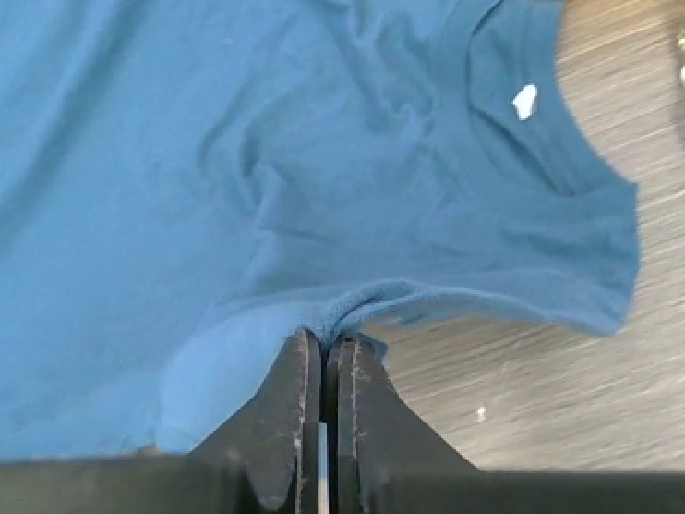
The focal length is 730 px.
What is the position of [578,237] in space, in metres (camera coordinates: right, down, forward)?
(0.135, -0.011, 0.411)

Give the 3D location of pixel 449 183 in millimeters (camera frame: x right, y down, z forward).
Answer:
(65, -44, 439)

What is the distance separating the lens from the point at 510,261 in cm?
42.1

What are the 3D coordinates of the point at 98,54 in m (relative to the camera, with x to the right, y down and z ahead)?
(-0.179, -0.148, 0.534)

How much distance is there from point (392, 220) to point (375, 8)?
142mm

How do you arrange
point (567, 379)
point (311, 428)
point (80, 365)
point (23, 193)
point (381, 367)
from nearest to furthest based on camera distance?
point (311, 428) < point (381, 367) < point (567, 379) < point (80, 365) < point (23, 193)

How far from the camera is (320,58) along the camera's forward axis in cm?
48.8

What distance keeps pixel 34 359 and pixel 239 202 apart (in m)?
0.184

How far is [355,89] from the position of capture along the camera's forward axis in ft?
1.557

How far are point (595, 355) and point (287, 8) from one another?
1.008 feet

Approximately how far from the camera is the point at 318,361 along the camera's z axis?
5.33 inches

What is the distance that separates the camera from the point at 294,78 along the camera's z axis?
0.491m

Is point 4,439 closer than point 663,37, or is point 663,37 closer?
point 663,37

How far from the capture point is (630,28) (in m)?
0.439

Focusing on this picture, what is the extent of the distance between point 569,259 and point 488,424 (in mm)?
106

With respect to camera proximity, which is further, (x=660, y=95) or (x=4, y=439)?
(x=4, y=439)

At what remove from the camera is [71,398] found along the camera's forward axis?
1.623 feet

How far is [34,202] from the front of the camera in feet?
1.769

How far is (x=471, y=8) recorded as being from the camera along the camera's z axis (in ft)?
1.421

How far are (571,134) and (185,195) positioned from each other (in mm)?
255

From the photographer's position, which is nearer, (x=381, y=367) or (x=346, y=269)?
(x=381, y=367)

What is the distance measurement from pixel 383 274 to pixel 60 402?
0.799 feet

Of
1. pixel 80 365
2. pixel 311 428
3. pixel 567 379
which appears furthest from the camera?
pixel 80 365
